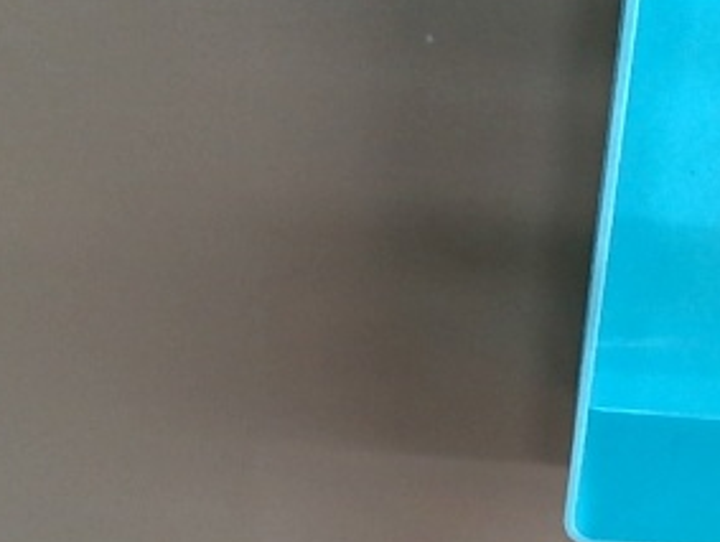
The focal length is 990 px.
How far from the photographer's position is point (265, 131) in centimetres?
48.2

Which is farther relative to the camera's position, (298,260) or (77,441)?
(77,441)

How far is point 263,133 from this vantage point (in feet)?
1.58

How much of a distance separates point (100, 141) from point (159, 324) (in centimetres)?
10.1

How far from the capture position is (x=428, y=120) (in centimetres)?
46.6

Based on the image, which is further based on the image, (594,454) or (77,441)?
(77,441)

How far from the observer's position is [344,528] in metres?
0.58

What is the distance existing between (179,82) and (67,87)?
0.06 m

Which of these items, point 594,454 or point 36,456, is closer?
point 594,454

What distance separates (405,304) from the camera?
0.51 meters

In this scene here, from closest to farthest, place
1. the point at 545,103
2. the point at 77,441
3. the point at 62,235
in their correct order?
the point at 545,103, the point at 62,235, the point at 77,441

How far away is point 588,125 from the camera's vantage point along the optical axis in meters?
0.46

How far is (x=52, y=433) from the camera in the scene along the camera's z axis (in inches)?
22.82

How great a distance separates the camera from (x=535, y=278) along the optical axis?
1.614 ft

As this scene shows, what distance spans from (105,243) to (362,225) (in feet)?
0.44

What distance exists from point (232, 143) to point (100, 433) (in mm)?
197

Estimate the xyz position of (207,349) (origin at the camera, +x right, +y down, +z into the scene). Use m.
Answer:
(-0.081, 0.043, 0.540)

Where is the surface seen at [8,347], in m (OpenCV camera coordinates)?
(-0.191, 0.043, 0.558)

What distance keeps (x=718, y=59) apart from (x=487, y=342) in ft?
0.59

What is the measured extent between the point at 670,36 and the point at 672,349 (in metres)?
0.16

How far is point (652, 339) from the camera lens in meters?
0.49

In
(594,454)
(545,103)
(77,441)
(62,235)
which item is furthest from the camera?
(77,441)

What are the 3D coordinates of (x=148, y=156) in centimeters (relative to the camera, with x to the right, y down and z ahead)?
(-10.1, -5.5, 49.6)
